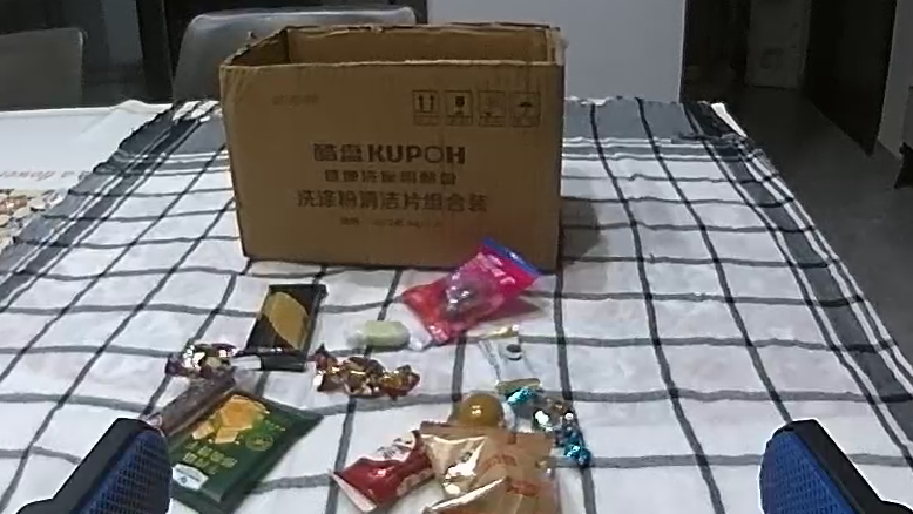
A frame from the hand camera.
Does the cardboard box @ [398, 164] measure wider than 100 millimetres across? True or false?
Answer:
True.
